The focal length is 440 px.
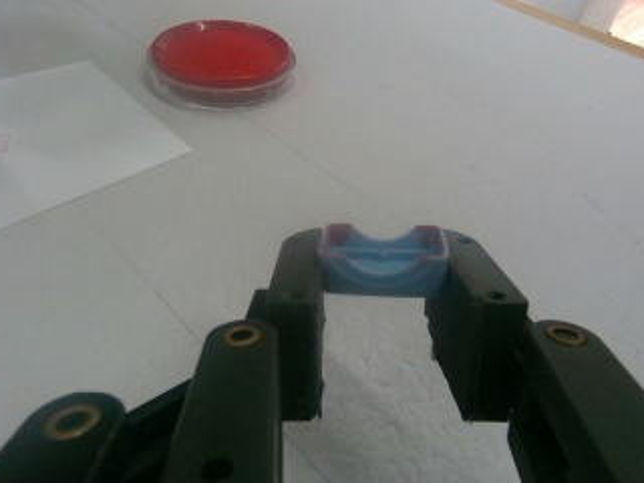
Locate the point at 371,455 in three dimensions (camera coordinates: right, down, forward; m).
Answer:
(0.014, 0.059, 0.120)

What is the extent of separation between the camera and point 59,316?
14.1cm

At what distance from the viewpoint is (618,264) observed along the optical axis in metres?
0.178

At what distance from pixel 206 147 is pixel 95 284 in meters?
0.084

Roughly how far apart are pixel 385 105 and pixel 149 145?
0.127 m

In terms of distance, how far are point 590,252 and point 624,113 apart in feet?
0.469

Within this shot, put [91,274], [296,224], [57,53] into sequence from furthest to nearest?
[57,53] > [296,224] > [91,274]

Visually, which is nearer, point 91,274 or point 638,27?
point 91,274

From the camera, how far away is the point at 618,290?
16.8 cm

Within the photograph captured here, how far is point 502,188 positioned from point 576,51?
0.662ft

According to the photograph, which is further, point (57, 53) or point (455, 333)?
point (57, 53)

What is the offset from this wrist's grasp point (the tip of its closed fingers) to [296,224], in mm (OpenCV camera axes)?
(-23, -13, 65)

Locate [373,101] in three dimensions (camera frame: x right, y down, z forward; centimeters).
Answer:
(2.9, -8.0, 24.8)

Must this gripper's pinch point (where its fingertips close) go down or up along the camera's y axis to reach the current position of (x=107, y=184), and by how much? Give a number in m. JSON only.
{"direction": "up", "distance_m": 0.030}

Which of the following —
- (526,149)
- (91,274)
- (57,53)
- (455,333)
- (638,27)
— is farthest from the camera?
(638,27)

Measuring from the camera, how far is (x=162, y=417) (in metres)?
0.063

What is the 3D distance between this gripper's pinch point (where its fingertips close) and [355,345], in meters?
0.041

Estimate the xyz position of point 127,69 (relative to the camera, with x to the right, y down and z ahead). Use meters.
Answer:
(-0.108, -0.096, 0.247)

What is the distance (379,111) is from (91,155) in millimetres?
145

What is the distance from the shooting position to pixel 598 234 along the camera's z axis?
0.190 m

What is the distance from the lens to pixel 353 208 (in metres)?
0.187

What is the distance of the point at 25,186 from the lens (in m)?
0.179

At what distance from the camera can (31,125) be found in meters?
0.205

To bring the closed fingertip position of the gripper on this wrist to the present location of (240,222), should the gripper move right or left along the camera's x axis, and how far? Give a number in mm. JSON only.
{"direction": "left", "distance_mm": 45}

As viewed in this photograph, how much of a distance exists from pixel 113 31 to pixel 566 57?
315 mm

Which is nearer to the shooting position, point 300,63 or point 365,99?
point 365,99

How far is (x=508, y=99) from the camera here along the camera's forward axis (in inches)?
10.42
